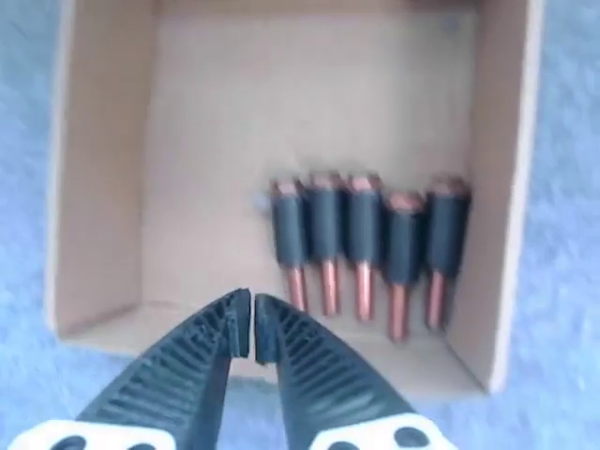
please estimate depth for the spot at pixel (462, 34)
Use centimeters. Answer: Depth: 20.8 cm.
In this picture, how far from the camera is the spot at pixel (348, 286) (centimeters)? Answer: Approximately 22.8 cm.
Depth order question: does the spot at pixel (324, 406) come after the spot at pixel (457, 101) going away from the camera? Answer: No.
Camera distance of the spot at pixel (550, 277) (centimeters)? Answer: Approximately 20.8 cm.
What's the range from the camera to the spot at pixel (200, 337) (centimeters)? Answer: Its depth is about 9.9 cm.
distance from camera to the spot at pixel (117, 261) (centimeters)? Answer: Its depth is about 23.6 cm.
Distance, the spot at pixel (348, 286) to the spot at pixel (324, 406) (centimeters)? Answer: That's roughly 14.9 cm.
